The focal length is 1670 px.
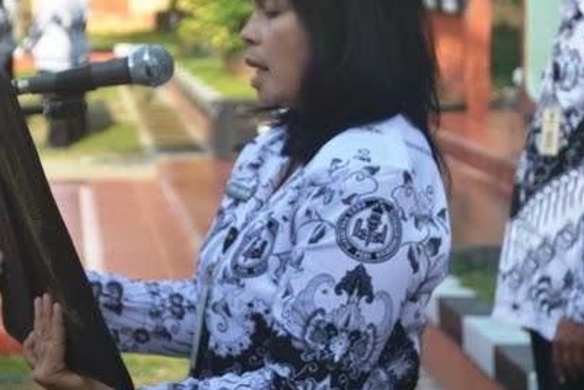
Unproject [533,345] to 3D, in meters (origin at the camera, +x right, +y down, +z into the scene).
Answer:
(0.58, 0.36, 4.02)

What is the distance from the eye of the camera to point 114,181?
12.6 m

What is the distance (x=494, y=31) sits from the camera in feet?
107

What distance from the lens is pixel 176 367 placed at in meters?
6.76

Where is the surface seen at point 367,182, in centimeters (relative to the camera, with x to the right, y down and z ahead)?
(11, -2, 236)

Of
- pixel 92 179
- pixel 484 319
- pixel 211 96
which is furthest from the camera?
pixel 211 96

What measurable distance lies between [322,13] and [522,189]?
1.58m

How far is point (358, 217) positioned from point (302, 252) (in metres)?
0.10

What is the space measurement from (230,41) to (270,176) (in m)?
14.8

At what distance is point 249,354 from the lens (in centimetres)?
247

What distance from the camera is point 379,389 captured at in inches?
98.5

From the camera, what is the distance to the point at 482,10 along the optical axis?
52.3ft

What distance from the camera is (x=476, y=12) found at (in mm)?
15929

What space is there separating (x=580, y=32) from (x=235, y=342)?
1.61m

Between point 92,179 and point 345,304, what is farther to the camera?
point 92,179

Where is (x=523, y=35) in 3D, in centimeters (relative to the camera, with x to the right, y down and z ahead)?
(155, -107, 1118)

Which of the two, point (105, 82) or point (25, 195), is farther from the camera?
point (105, 82)

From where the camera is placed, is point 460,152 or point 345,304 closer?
point 345,304

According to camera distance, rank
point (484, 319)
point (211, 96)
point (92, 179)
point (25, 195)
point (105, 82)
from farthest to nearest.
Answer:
point (211, 96) → point (92, 179) → point (484, 319) → point (105, 82) → point (25, 195)

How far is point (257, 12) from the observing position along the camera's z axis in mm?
2527

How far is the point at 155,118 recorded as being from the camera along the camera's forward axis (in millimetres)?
17817

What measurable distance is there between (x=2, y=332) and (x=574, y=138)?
3.95 m

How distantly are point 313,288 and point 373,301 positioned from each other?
0.28ft
